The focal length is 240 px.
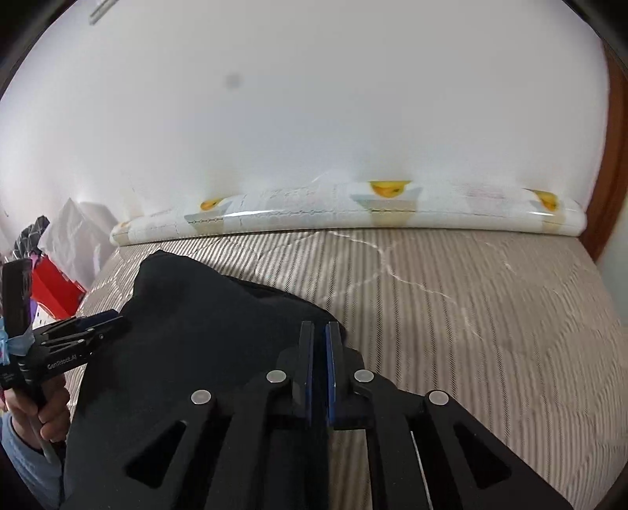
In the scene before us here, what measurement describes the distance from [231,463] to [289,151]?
31.1cm

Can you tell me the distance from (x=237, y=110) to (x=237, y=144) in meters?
0.05

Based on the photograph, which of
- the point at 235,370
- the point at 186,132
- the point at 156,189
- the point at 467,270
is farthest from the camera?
the point at 156,189

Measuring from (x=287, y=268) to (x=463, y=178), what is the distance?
10.08 inches

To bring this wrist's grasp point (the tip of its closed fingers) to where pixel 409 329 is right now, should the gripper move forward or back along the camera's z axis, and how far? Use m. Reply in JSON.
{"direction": "forward", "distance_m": 0.072}

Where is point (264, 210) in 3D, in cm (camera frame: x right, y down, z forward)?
(-6.7, -7.2, 30.4)

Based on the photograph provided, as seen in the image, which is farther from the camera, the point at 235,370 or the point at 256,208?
the point at 256,208

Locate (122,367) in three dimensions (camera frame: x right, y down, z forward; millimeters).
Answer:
(-156, 81, 135)

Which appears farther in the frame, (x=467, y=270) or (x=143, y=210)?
(x=143, y=210)

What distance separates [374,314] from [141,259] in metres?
0.40

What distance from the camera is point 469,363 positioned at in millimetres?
164

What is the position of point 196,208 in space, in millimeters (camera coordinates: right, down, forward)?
(-186, -89, 334)

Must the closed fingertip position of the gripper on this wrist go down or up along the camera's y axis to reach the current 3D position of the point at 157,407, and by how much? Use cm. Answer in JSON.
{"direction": "down", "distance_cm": 5.7}

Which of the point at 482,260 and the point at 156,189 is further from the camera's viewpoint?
the point at 156,189

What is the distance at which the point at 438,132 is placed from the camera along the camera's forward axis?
23.1cm

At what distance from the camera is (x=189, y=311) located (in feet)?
0.54

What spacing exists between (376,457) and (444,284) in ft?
0.71

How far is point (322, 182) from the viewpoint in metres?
0.30

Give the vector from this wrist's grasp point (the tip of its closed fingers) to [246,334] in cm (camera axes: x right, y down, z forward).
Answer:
(-4.4, 0.5, 1.1)

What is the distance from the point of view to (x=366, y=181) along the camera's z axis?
0.963 ft

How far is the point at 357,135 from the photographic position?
0.844ft

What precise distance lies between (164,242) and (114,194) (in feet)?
0.69

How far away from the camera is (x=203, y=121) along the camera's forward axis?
0.27 metres

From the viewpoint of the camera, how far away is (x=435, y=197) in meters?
0.26

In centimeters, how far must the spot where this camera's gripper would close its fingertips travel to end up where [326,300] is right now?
10.9

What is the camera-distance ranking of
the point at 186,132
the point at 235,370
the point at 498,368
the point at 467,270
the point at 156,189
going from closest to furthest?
the point at 235,370 < the point at 498,368 < the point at 467,270 < the point at 186,132 < the point at 156,189

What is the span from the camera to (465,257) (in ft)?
0.79
